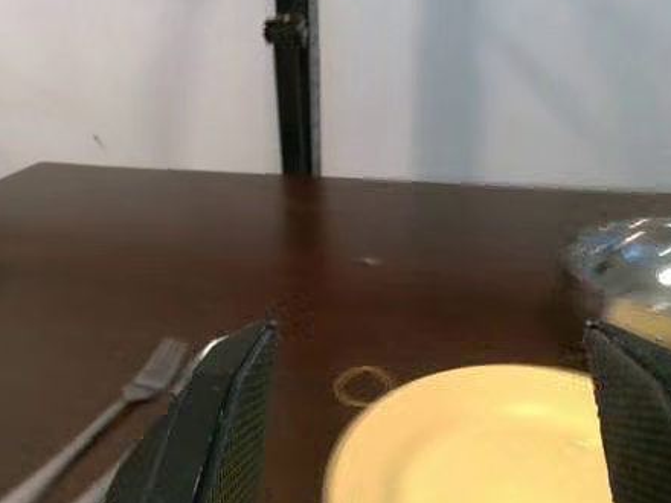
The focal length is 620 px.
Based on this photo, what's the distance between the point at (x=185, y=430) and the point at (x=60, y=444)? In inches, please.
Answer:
12.7 inches
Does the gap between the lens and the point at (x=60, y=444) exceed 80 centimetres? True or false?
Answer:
False
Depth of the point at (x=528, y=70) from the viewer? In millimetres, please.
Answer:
845 millimetres
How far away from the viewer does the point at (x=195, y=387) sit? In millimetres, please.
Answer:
85 millimetres
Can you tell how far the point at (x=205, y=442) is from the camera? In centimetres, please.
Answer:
7.6 centimetres
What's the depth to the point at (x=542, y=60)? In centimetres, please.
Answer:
83.6 centimetres
